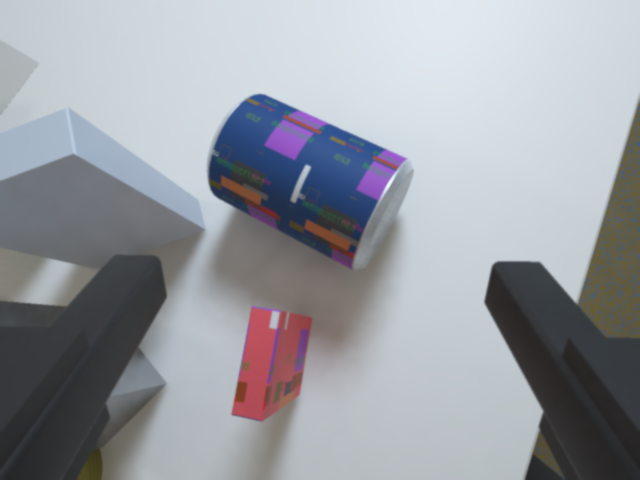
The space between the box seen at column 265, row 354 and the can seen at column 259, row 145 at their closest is 3.8cm.
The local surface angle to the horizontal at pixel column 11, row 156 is 0 degrees.
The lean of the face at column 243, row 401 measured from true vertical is 90 degrees.
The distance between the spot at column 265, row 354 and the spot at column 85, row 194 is 12.0cm.
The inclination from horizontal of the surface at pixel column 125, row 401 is 90 degrees.
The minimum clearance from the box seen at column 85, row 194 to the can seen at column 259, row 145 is 2.3cm.
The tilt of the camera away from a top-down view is 15 degrees.
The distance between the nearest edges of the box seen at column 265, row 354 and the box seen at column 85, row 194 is 8.8cm.
